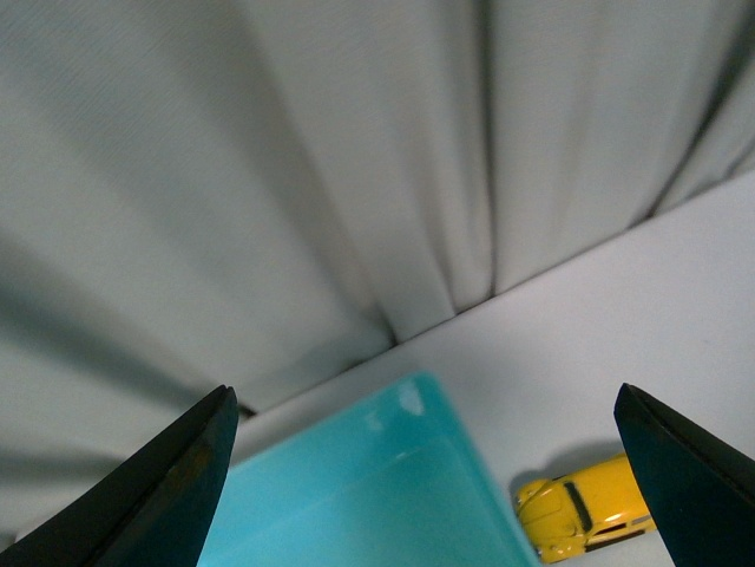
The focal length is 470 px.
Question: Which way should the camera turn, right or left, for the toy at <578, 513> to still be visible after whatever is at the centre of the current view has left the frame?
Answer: right

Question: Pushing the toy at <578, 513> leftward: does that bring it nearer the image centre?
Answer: yes

